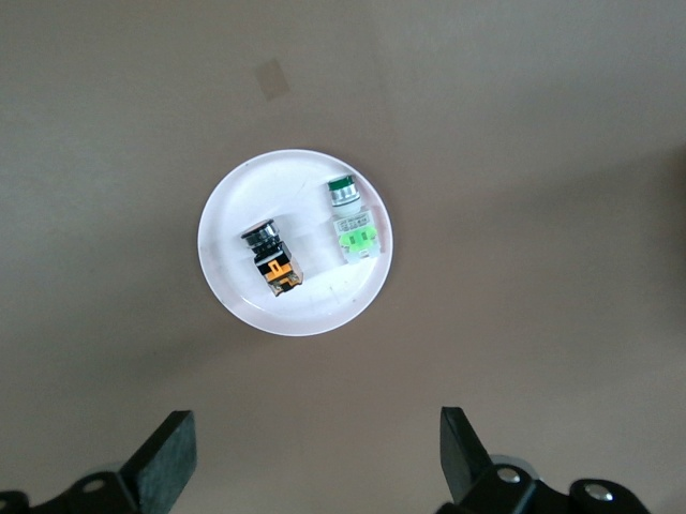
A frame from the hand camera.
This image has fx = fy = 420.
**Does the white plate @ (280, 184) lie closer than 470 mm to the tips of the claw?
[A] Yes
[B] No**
A

